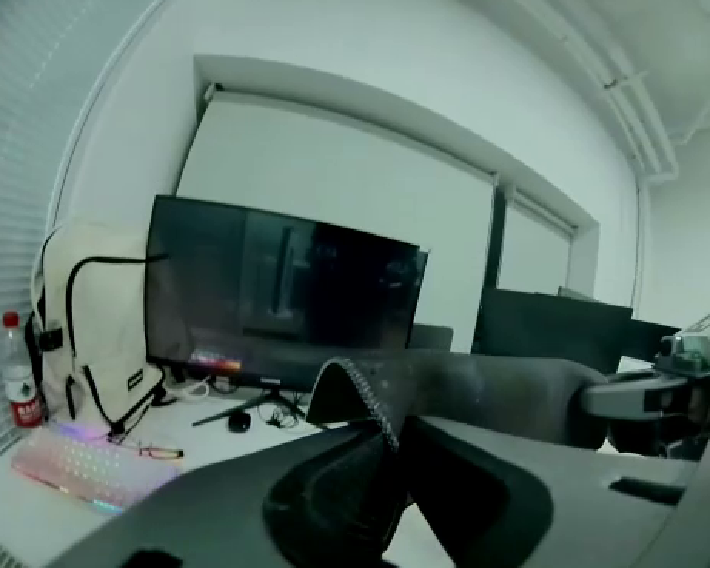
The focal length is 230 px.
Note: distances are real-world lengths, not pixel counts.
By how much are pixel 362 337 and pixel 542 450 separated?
47.9 centimetres

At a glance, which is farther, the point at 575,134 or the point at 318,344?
the point at 575,134

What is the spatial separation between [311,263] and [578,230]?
1.76 metres

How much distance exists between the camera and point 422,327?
70.0cm

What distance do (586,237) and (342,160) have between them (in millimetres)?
1591

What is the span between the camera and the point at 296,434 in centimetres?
46.8

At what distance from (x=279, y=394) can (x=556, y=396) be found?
642 mm

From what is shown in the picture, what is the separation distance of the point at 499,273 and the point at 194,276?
1231 millimetres

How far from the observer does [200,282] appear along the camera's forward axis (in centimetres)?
45.7

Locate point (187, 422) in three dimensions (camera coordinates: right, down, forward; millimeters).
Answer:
(-386, 296, 423)

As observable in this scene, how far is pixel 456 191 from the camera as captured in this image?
3.089 ft

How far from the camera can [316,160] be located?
0.82m

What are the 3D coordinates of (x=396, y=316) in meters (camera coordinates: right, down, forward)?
(0.095, 0.075, 0.528)

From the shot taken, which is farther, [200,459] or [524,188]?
[524,188]

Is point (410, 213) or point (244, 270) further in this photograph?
point (410, 213)

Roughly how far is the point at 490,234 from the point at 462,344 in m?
0.54

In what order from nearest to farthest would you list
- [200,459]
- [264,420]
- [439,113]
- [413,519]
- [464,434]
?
[464,434]
[413,519]
[200,459]
[264,420]
[439,113]

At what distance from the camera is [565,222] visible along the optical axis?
1.16 meters

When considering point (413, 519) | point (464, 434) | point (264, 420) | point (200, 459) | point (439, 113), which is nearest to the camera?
point (464, 434)

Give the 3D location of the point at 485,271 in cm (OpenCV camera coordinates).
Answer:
(64.4, -7.0, 104.1)

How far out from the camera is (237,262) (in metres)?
0.47

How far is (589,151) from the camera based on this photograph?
1003mm

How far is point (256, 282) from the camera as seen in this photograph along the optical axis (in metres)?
0.47
